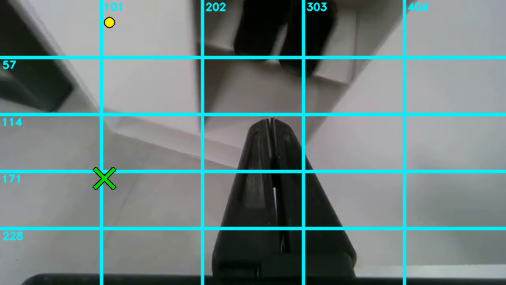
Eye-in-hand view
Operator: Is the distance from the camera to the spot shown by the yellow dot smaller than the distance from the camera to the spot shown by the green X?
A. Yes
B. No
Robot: A
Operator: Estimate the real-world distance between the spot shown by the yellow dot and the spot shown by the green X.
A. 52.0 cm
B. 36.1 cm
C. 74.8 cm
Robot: A
